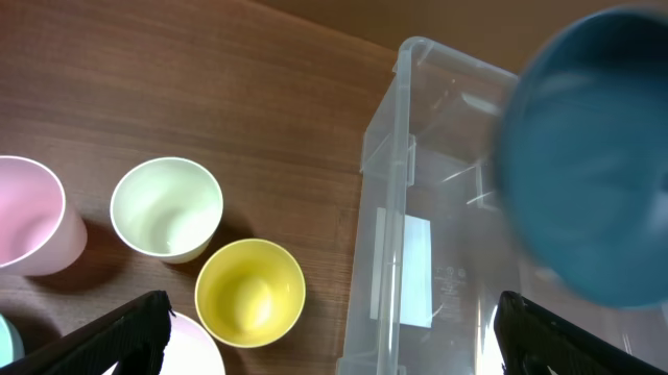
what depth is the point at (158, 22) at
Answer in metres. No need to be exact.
0.41 metres
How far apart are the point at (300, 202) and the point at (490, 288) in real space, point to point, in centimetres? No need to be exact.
24 centimetres
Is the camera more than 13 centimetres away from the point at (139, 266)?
yep
